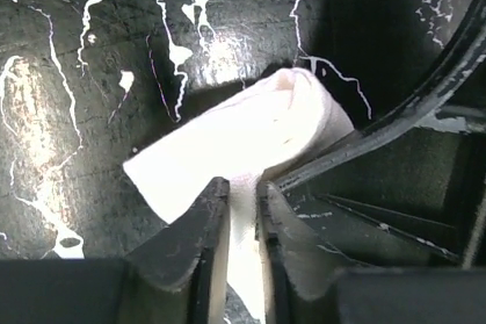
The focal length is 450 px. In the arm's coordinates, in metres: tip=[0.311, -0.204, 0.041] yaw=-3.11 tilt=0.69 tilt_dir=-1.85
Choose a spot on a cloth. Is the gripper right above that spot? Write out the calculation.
Cloth: at (285, 117)
Where the gripper would land: (243, 187)
Gap right in the image ≈ 0.015 m
Gap up in the image ≈ 0.024 m
Image right, in the arm's axes = (cos(yaw), sin(yaw)) = (cos(-3.11), sin(-3.11)) = (-1.000, -0.032)
Image up, in the arm's axes = (-sin(yaw), cos(yaw)) = (0.032, -1.000)
Move = gap right × image right + gap up × image up = 0.015 × (-1.000, -0.032) + 0.024 × (0.032, -1.000) = (-0.014, -0.024) m
Goal = tip + move = (0.311, -0.204) + (-0.014, -0.024) = (0.297, -0.228) m
Length of the move = √((-0.014)² + (-0.024)²) = 0.028 m
Lined up (within 0.02 m)? 0.028 ≥ 0.02, so no
